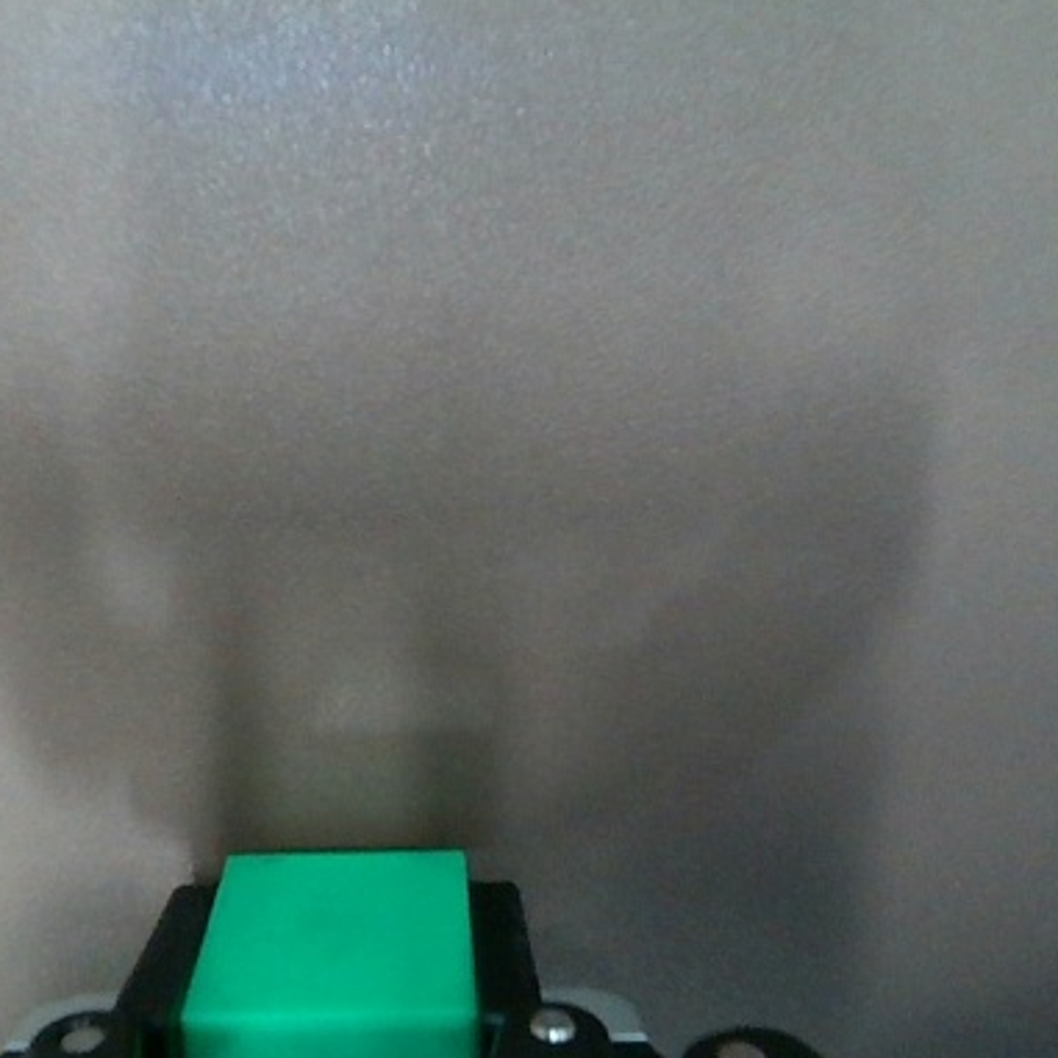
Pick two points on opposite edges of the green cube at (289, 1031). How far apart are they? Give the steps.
True size ~ 3.3 cm
Edge pixels: (184, 1031), (476, 1031)
Size in pixels = 476 - 184 = 292 px
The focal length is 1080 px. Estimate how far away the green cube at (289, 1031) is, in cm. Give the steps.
Depth = focal length * true size / size in pixels = 1080 * 3.3 / 292 = 12.2 cm
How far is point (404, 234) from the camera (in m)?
0.140
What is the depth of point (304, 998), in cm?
12.6
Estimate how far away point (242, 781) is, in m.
0.161
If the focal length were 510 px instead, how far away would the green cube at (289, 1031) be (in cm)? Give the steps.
Depth = focal length * true size / size in pixels = 510 * 3.3 / 292 = 5.8 cm
